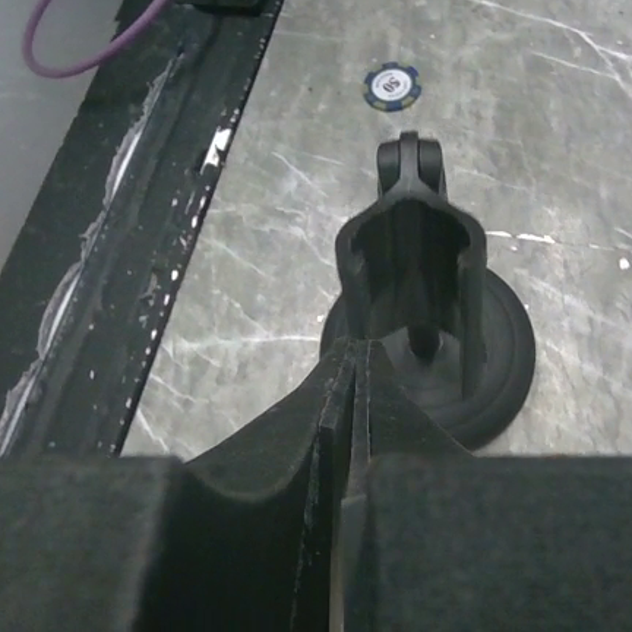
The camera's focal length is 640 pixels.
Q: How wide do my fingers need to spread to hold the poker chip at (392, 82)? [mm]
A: 38
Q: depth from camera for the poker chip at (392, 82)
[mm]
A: 429
